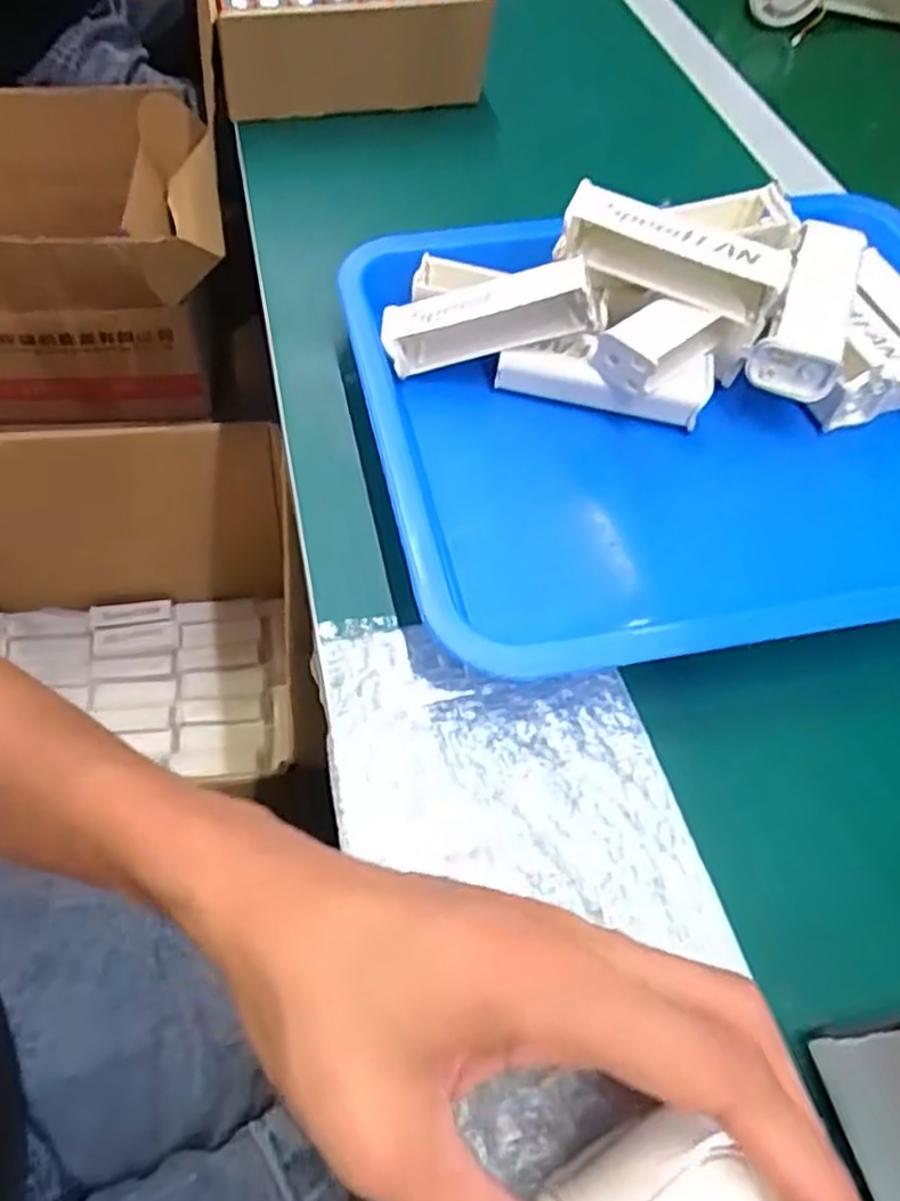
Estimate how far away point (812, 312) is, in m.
0.385
